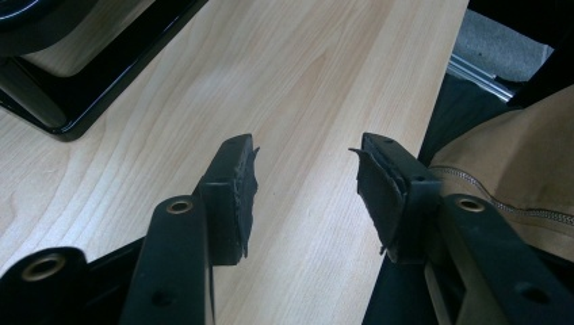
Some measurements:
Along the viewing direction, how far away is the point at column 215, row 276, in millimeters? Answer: 205 mm
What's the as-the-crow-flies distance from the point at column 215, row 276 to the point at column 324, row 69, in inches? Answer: 8.1 in
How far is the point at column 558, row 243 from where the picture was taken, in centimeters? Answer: 22.5 cm
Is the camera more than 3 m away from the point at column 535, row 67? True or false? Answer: false
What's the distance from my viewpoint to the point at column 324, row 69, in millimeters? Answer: 283 mm
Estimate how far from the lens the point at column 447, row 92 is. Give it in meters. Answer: 0.406 m
